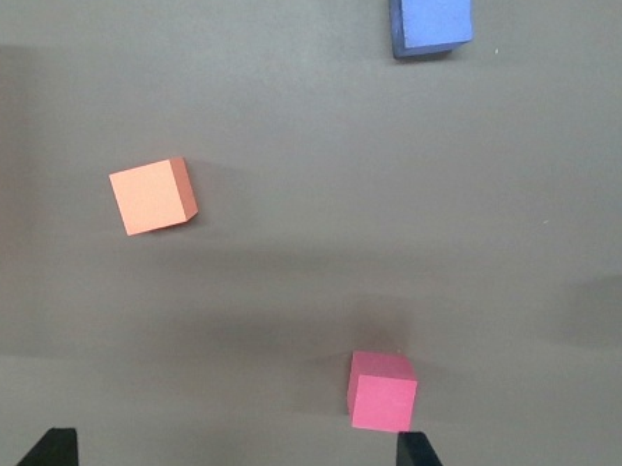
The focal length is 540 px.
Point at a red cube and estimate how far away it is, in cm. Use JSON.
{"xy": [384, 394], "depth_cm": 53.6}
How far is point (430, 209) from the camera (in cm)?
55.7
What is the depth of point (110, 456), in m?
0.633
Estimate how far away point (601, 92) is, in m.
0.526
